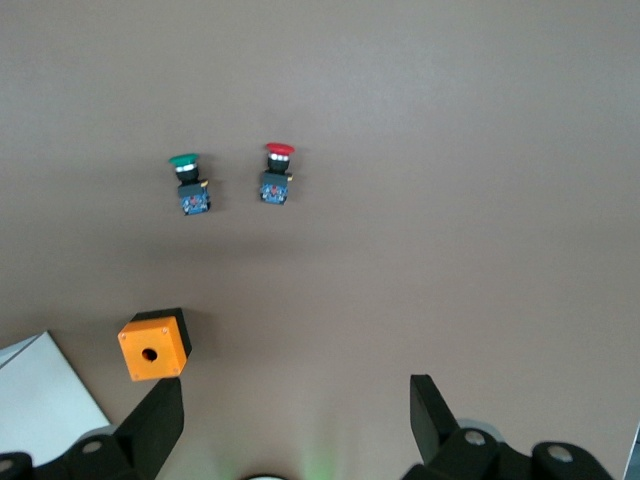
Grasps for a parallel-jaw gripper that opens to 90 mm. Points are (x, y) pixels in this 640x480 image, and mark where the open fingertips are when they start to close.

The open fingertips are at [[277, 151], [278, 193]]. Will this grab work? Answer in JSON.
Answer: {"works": false, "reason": "too_narrow"}

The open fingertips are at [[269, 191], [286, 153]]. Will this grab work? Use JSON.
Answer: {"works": false, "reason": "too_narrow"}

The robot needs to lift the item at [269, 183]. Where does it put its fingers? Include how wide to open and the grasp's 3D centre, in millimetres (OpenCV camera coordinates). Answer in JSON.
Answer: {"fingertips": [[257, 170], [298, 174]], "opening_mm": 58, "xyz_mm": [-61, -95, 538]}

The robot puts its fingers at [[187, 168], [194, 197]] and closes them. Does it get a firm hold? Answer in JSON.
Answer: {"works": false, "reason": "too_narrow"}

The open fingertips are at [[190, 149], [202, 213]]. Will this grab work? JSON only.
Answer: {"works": true}

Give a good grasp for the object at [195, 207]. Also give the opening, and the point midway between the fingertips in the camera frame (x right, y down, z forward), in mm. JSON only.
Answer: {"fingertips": [[174, 186], [215, 178]], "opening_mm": 58, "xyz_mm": [-177, -82, 536]}

